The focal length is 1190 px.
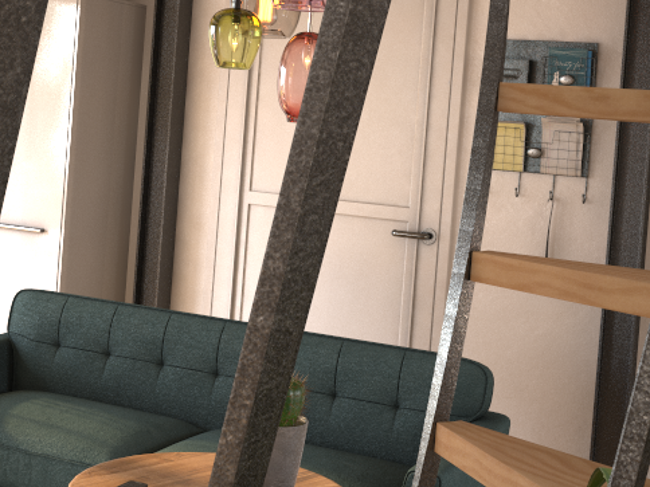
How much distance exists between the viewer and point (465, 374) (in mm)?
3824

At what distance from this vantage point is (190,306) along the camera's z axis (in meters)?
5.83

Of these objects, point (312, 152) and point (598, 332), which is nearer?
point (312, 152)

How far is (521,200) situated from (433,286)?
1.79 ft

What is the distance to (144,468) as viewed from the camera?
2.97m

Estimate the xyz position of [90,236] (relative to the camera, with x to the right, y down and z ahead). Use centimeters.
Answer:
(-111, -3, 562)

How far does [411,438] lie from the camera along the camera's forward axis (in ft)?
12.6

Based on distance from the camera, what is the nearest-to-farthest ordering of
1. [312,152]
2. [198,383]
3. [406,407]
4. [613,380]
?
[312,152] < [406,407] < [198,383] < [613,380]

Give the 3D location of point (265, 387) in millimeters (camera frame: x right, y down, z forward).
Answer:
(-32, 75, 633)

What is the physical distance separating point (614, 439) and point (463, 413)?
55.9 inches

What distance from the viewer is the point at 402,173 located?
17.6 feet

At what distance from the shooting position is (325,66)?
61cm

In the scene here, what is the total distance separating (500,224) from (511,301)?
333mm

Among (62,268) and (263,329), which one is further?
(62,268)

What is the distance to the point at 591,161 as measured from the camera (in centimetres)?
504

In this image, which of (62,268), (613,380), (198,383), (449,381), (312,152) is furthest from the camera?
(62,268)

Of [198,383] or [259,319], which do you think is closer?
[259,319]

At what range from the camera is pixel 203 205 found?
5768mm

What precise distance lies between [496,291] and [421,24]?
122 centimetres

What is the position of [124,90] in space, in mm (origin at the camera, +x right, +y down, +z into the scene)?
(-978, -744, 5725)

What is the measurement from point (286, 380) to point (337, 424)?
3.33m

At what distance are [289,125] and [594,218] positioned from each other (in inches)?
57.5

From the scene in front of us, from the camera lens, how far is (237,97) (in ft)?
18.5
